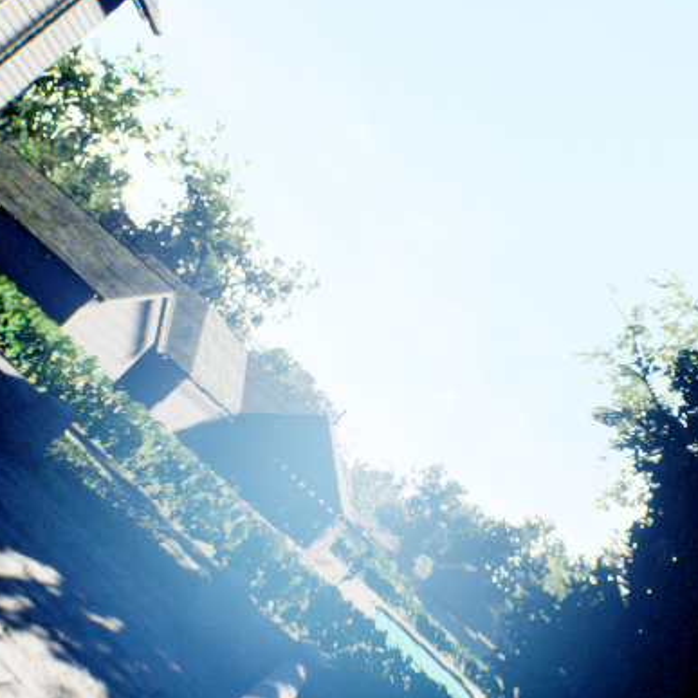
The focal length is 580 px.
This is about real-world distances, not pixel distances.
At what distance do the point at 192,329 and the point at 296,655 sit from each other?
30518 mm

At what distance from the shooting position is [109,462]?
55.8ft

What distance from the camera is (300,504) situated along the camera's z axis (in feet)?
126

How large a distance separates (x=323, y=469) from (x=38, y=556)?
34.1m

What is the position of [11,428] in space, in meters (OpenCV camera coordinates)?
(-4.74, 1.18, 8.29)

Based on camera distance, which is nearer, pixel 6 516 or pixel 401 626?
pixel 6 516

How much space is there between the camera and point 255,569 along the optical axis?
50.9 feet

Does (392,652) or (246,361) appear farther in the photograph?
(246,361)

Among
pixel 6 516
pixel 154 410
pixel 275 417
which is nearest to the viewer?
pixel 6 516

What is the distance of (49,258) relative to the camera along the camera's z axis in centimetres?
2360

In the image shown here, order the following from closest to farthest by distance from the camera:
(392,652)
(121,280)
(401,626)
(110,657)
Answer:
(110,657) < (392,652) < (121,280) < (401,626)

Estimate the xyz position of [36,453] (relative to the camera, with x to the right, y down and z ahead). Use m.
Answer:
(-4.50, 1.57, 8.45)

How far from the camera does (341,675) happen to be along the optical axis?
1444cm

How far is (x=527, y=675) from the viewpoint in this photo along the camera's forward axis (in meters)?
19.1

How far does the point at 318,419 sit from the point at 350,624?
25859 mm

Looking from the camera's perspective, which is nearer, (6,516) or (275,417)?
(6,516)

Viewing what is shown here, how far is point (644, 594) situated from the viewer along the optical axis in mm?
19372

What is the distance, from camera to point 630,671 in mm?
19258

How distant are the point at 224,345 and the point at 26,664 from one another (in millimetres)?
37245

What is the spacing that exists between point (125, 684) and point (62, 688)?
0.85 m

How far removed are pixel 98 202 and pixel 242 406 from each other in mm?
40217

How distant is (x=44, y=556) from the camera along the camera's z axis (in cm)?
628

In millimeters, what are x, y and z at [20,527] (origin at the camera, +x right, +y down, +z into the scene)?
(-3685, 2049, 6486)
